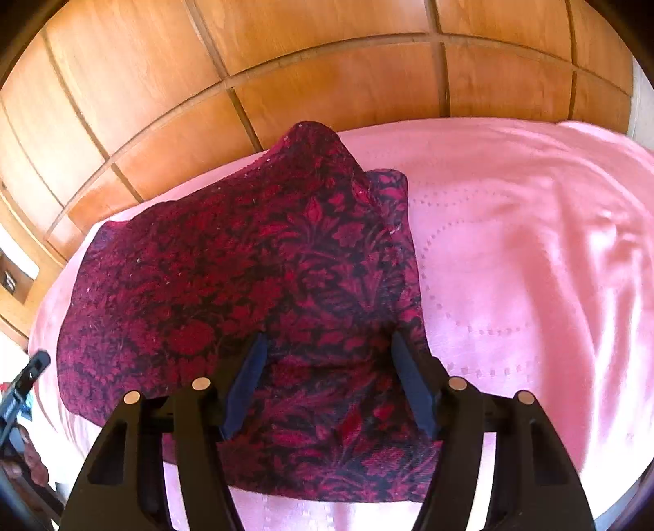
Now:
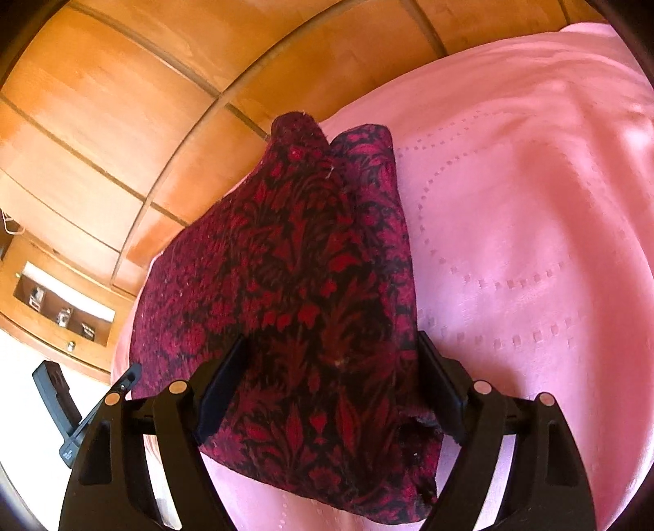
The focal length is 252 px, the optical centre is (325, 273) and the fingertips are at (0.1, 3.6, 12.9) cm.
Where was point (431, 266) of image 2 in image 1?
[430, 309]
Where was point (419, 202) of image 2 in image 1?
[422, 252]
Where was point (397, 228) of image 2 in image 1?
[415, 271]
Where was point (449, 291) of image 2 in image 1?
[444, 331]
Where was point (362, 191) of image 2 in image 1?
[390, 231]
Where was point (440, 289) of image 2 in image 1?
[437, 329]
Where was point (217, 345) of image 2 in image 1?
[234, 351]
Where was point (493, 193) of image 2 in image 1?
[482, 260]
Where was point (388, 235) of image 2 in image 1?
[408, 273]
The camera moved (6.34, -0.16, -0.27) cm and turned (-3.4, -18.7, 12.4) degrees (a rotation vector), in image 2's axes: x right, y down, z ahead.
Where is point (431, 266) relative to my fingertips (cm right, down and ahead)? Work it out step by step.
In image 1: (430, 309)
Lens distortion: small
Without the rotation = (430, 309) rotated by (3.4, 18.7, -12.4) degrees = (550, 261)
Shift in x = 550 - 431 = 119 px
Pixels from centre = 550 - 325 = 225 px
Depth = (focal length × move right - pixels from centre × move ahead) / shift = (252 × 6.34 - 225 × (-0.27)) / 119 = (1597.68 - (-60.75)) / 119 = 1658.43 / 119 = 13.9 cm
Right of the camera ≈ 6.2 cm
Down from the camera ≈ -0.5 cm
From the fingertips = (right, down, depth) - fingertips = (6.2, -0.5, 13.9) - (0.1, 3.6, 12.9) = (6.1, -4.1, 1.0) cm
Is that point where the fingertips would close? no
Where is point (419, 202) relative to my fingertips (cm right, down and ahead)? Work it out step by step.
In image 1: (422, 252)
Lens distortion: small
Without the rotation = (422, 252) rotated by (3.4, 18.7, -12.4) degrees = (525, 196)
Shift in x = 525 - 419 = 106 px
Pixels from centre = 525 - 325 = 200 px
Depth = (focal length × move right - pixels from centre × move ahead) / shift = (252 × 6.34 - 200 × (-0.27)) / 106 = (1597.68 - (-54)) / 106 = 1651.68 / 106 = 15.6 cm
Right of the camera ≈ 6.3 cm
Down from the camera ≈ -4.8 cm
From the fingertips = (right, down, depth) - fingertips = (6.3, -4.8, 15.6) - (0.1, 3.6, 12.9) = (6.2, -8.4, 2.7) cm
Is that point where the fingertips would close? no
